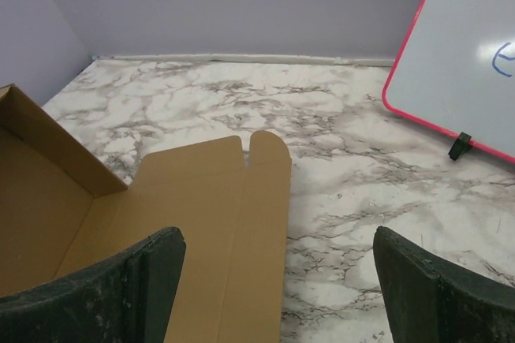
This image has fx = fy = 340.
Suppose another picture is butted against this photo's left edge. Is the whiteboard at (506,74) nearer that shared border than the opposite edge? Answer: no
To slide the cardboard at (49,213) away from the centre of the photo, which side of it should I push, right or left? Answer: right
